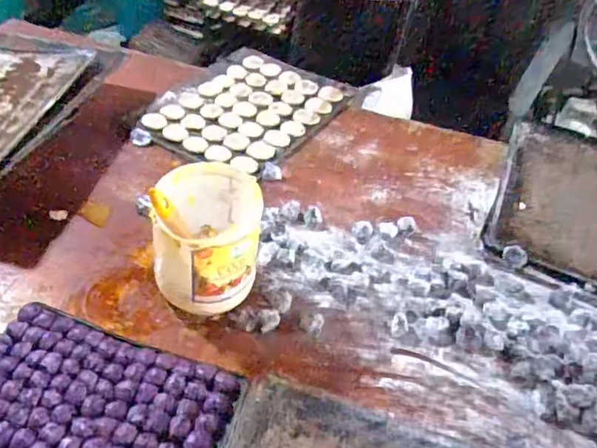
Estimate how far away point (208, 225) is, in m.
0.70
